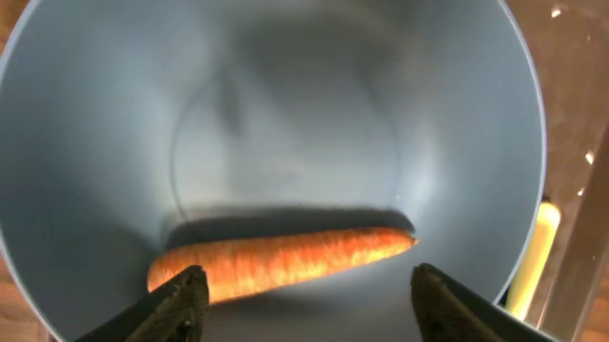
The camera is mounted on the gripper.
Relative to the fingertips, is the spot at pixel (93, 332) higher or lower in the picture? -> lower
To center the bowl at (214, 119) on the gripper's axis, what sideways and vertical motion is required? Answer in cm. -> left 4.4 centimeters and up 2.9 centimeters
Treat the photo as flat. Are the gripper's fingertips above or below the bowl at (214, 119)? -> below
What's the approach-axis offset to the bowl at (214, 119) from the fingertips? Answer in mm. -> 75 millimeters
